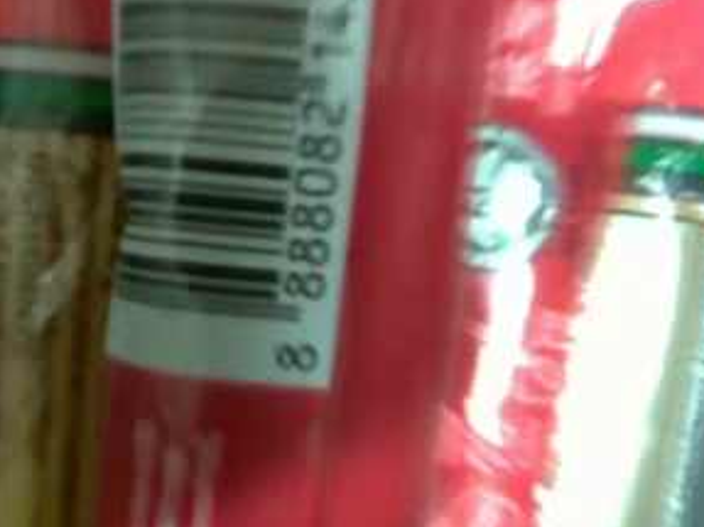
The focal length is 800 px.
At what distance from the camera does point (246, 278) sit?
0.184 ft

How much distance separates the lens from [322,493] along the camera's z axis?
0.185ft

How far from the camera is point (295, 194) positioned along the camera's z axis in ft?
0.185

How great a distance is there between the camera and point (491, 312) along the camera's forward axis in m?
0.059

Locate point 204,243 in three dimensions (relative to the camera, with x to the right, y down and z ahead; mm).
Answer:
(-11, -1, 56)

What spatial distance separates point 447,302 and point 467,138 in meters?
0.012

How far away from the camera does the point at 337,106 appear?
5.7 cm

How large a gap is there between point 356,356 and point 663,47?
32mm

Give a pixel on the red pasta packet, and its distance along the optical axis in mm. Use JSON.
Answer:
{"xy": [327, 361], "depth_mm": 57}

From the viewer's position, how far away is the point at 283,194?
5.6 centimetres

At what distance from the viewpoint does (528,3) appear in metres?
0.060

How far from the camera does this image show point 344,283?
5.7 cm

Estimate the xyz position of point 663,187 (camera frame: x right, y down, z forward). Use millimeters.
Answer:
(23, -5, 63)

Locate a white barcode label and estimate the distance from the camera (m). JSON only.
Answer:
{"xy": [229, 116], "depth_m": 0.056}

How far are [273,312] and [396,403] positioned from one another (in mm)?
11

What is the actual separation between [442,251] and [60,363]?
0.096 ft
